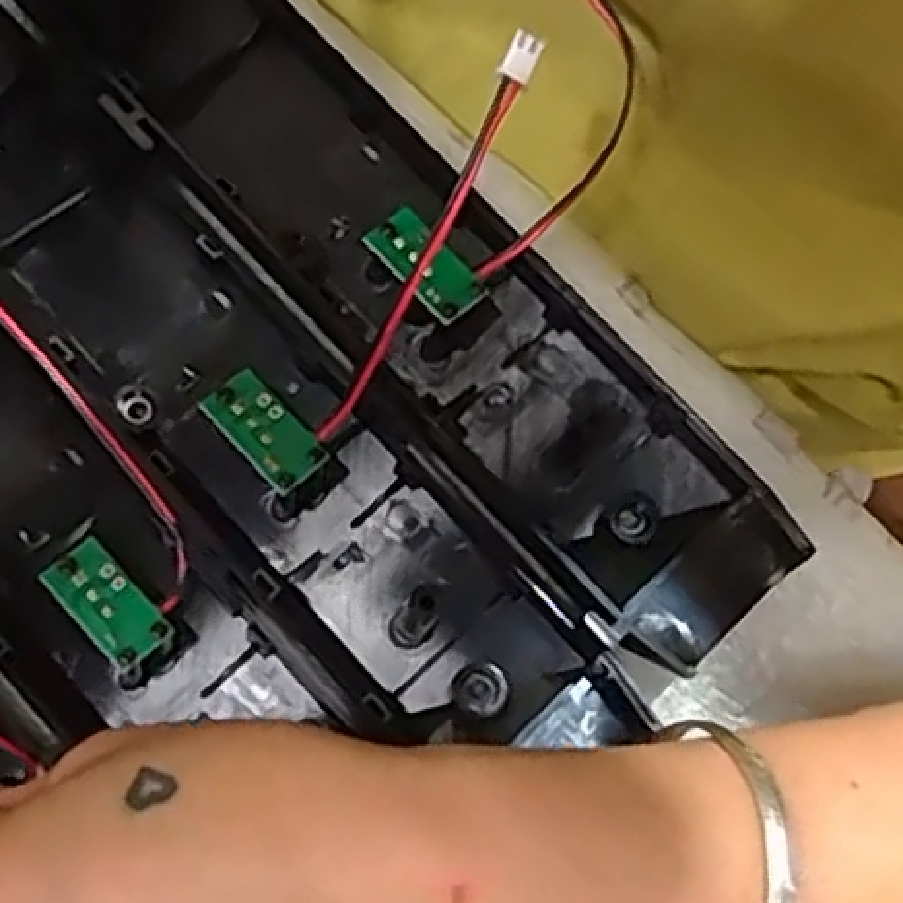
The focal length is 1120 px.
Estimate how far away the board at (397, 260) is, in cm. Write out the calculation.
Endpoints: (527, 33), (289, 492)
Physical size ≈ 11.0 cm
Size in the image = √((527 - 289)² + (492 - 33)²) = 517 px
Distance from the camera = focal length · physical size / size in the image = 1120 · 11.0 / 517 = 23.8 cm
